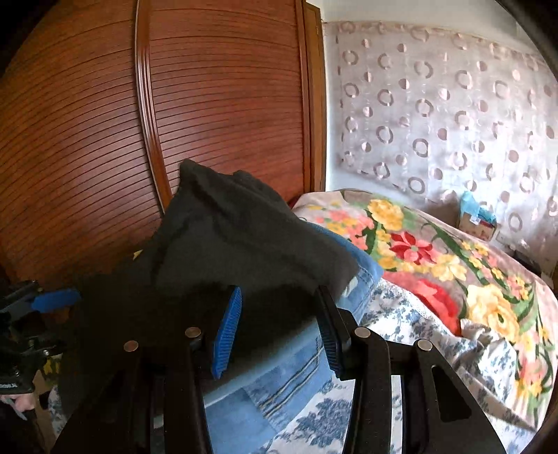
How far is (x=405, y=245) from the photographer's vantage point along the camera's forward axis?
29.95 inches

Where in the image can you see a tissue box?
(477, 220)

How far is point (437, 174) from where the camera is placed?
1299 mm

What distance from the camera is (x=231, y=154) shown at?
2.608 feet

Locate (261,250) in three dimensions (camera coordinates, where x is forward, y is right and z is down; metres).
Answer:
(0.158, -0.010, 0.006)

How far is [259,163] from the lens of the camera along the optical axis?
2.991ft

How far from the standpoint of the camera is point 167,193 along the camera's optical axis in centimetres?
66.6

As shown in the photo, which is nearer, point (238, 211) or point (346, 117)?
point (238, 211)

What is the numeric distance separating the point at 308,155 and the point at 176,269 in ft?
3.642

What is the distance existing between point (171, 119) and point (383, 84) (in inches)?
62.75

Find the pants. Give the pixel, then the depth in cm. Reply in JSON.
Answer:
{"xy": [244, 237], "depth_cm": 16.9}

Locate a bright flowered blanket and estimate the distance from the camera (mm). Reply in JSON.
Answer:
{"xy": [436, 258], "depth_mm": 682}

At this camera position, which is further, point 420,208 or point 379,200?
point 420,208

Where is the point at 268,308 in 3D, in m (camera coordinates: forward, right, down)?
(0.124, -0.004, 0.038)

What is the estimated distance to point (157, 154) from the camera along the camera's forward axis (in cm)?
58.7

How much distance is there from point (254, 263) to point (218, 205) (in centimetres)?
7.0

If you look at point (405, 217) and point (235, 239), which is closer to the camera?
point (235, 239)

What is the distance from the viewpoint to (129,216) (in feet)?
1.984

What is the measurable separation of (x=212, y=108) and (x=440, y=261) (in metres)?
1.002

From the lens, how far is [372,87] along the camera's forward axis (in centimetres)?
133.0
